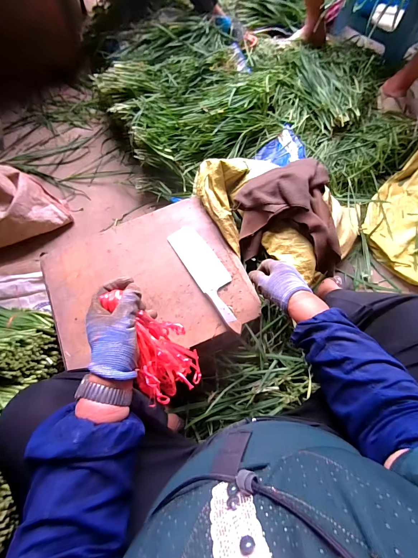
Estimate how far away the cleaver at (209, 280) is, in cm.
63.6
